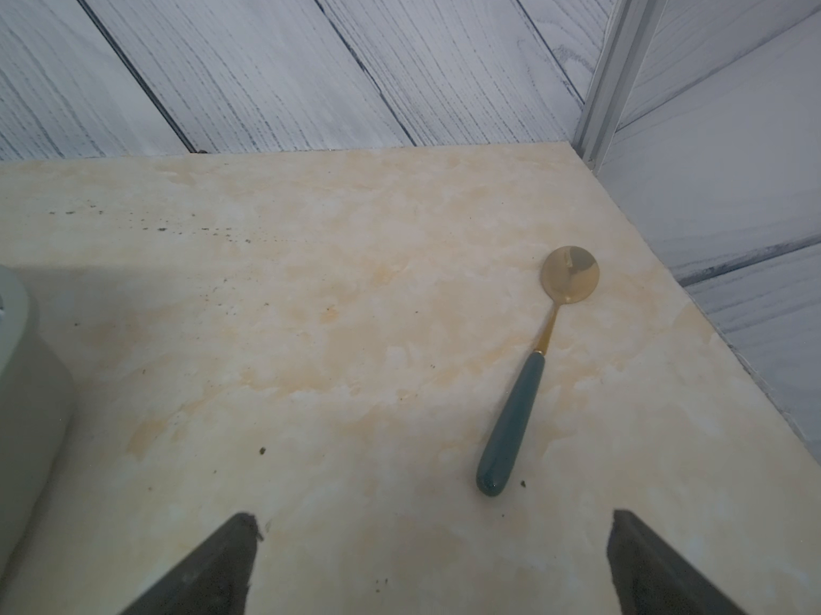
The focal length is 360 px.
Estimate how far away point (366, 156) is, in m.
0.367
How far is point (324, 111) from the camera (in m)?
0.360
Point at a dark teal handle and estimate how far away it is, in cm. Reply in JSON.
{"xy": [507, 433], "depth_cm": 18.5}
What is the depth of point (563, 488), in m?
0.181
